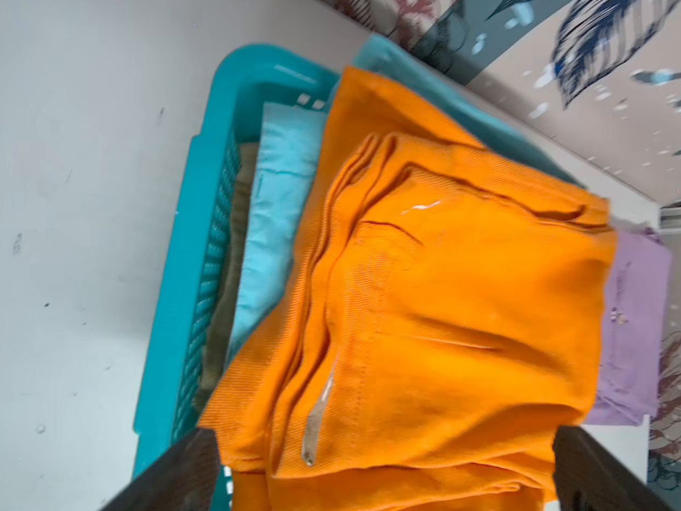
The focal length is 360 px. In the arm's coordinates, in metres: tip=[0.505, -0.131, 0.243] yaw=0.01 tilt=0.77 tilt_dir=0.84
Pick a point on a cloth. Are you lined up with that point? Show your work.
Cloth: at (391, 402)
Going straight down, the gripper lands at: (264, 349)
Error right in the image ≈ 0.080 m
Error up in the image ≈ -0.041 m
Image right, in the arm's axes = (cos(yaw), sin(yaw)) = (cos(0.01), sin(0.01)) = (1.000, 0.010)
Image up, in the arm's axes = (-sin(yaw), cos(yaw)) = (-0.010, 1.000)
Move = error right × image right + error up × image up = 0.080 × (1.000, 0.010) + (-0.041) × (-0.010, 1.000) = (0.080, -0.040) m
Target = tip + move = (0.505, -0.131) + (0.080, -0.040) = (0.585, -0.171) m
Distance to move = √(0.080² + (-0.040)²) = 0.089 m
Lined up (within 0.02 m)? 0.089 ≥ 0.02, so no
